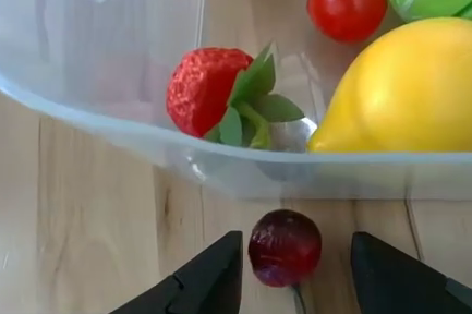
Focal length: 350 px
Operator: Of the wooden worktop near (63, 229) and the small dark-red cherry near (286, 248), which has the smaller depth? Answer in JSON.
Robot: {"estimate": "small dark-red cherry"}
